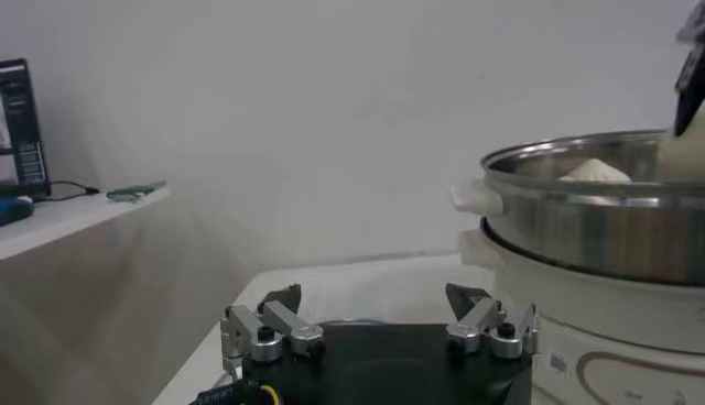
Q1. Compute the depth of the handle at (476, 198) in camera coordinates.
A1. about 0.354 metres

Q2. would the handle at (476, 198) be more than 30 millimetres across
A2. yep

